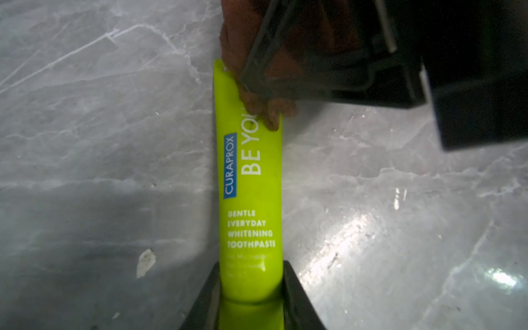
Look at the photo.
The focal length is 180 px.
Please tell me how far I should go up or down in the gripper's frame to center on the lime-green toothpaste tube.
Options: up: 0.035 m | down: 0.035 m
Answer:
up: 0.035 m
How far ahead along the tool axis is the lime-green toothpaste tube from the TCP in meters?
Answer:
0.009 m
